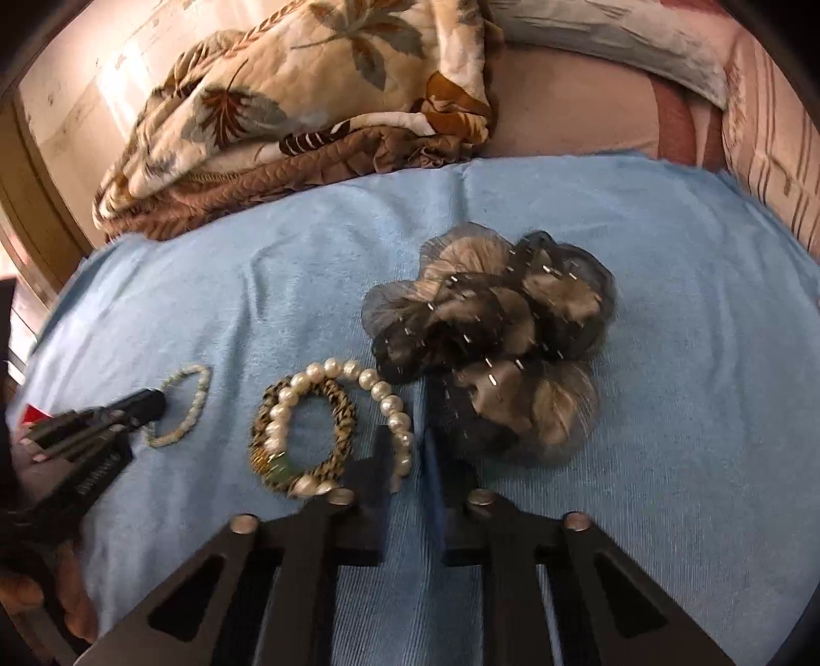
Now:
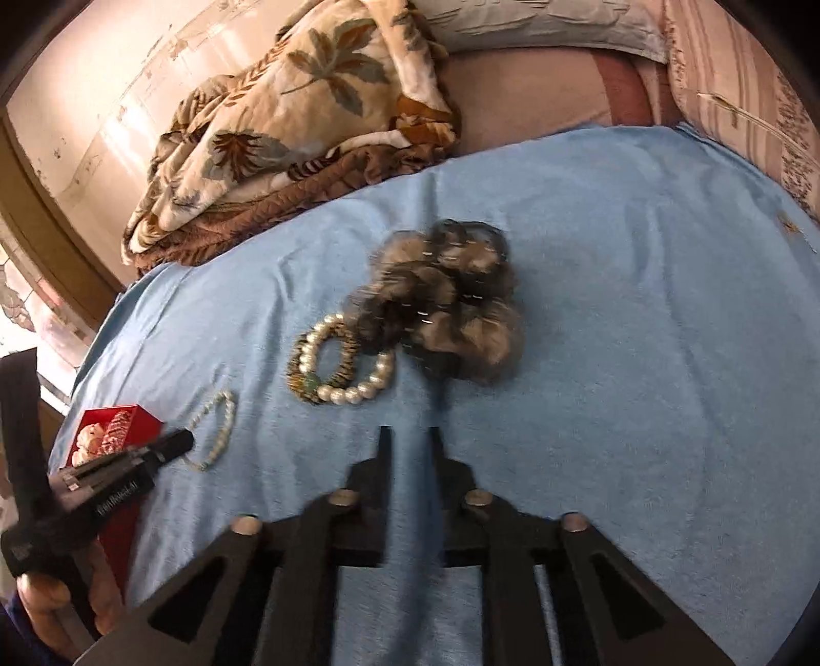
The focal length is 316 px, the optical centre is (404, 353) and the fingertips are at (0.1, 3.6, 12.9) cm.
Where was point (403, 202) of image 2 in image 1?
[423, 204]
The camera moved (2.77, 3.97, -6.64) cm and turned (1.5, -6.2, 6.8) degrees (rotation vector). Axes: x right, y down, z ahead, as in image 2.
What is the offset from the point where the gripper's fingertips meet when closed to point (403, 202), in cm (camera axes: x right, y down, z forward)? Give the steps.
Same point in image 1: (423, 204)
Lens distortion: small
Corrected for the turn = (423, 204) rotated by (-1.5, 6.2, -6.8) degrees = (440, 209)
Disparity in x = 440 - 403 = 37 px
Pixels from centre = 440 - 404 = 36 px
Depth = (focal length × move right - pixels from centre × move ahead) / disparity = (316 × 2.77 - 36 × (-6.64)) / 37 = (875.32 - (-239.04)) / 37 = 1114.36 / 37 = 30.1 cm
Right of the camera ≈ -0.2 cm
Down from the camera ≈ -15.8 cm
From the fingertips = (right, down, depth) - fingertips = (-0.2, -15.8, 30.1) - (0.1, 3.6, 12.9) = (-0.3, -19.4, 17.2) cm
Would closing now pinch that exact spot? no
